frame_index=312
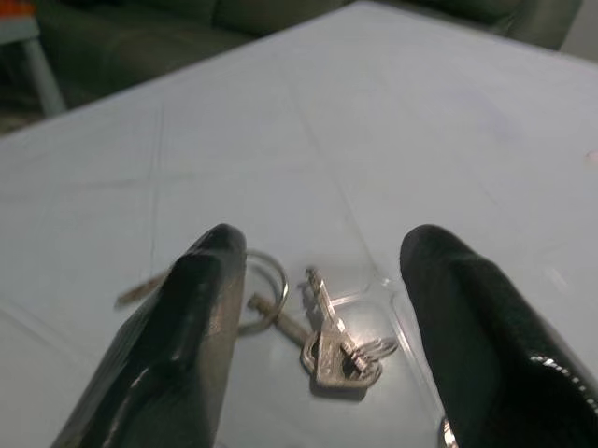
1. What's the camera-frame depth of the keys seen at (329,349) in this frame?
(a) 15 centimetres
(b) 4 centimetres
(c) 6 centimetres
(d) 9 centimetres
a
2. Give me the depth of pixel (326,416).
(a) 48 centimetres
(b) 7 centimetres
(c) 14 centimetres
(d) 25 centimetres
c
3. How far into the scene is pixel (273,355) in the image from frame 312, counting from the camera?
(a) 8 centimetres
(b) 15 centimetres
b
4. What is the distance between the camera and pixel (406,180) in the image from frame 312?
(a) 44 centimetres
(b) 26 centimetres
b
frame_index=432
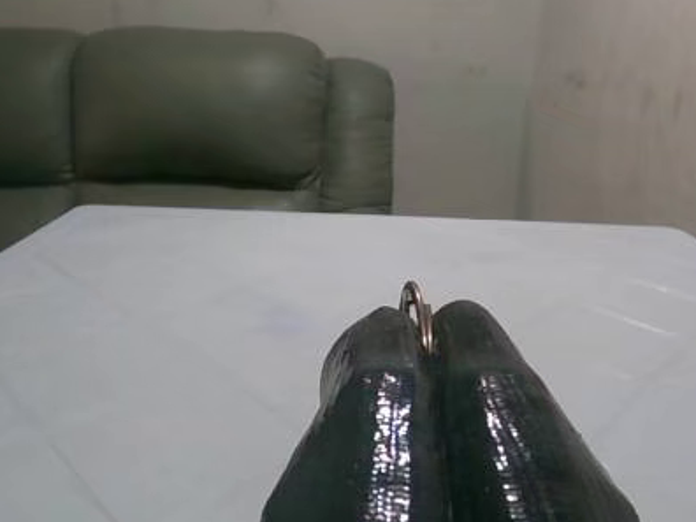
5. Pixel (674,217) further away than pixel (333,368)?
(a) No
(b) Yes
b
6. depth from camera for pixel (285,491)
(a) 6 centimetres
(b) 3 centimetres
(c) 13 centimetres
a
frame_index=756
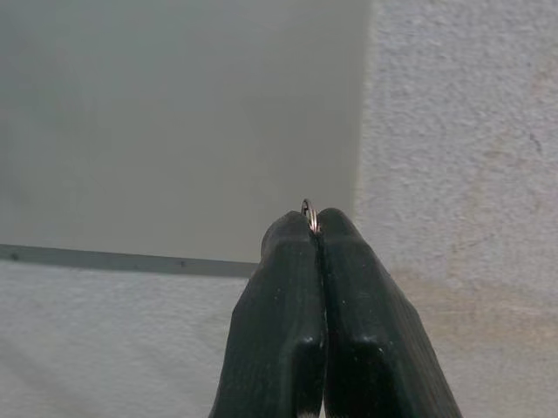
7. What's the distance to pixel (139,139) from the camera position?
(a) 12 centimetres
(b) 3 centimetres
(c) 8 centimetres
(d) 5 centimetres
a
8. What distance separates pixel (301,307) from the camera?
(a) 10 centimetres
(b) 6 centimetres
b
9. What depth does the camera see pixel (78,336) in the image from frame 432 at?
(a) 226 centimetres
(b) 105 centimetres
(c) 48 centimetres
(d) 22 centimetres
c
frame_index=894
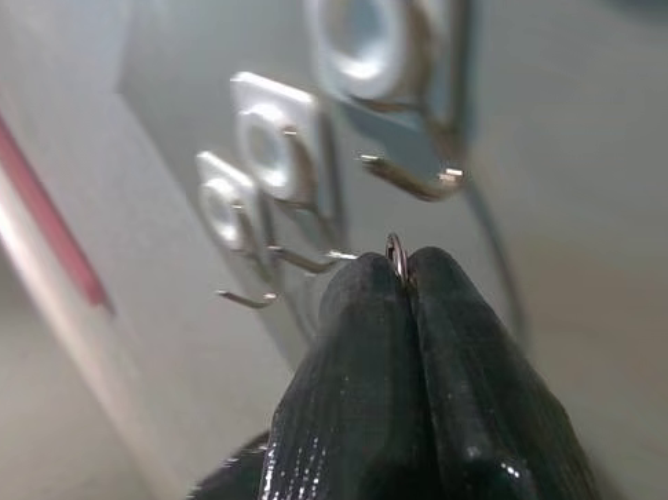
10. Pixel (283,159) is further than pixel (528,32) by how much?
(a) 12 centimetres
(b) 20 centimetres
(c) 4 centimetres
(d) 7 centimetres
d
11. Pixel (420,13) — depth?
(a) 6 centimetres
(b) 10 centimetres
b
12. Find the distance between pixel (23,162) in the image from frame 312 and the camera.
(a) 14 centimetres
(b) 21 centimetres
b
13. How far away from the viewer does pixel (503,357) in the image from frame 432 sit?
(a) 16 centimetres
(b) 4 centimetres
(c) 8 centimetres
c
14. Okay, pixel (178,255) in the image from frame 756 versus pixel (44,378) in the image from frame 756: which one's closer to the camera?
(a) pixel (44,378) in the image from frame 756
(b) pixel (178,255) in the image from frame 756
b
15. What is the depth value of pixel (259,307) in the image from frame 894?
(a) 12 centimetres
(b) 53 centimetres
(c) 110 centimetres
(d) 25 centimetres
d
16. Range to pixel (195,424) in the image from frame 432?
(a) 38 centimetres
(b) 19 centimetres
a
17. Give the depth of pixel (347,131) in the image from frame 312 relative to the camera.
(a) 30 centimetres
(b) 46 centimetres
a
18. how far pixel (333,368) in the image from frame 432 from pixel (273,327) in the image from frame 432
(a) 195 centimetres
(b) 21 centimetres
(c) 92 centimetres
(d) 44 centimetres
d
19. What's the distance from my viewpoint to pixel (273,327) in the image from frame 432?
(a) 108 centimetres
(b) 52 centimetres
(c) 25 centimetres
b
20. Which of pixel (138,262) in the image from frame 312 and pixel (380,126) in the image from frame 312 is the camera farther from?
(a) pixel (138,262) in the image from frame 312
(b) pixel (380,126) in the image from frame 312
b
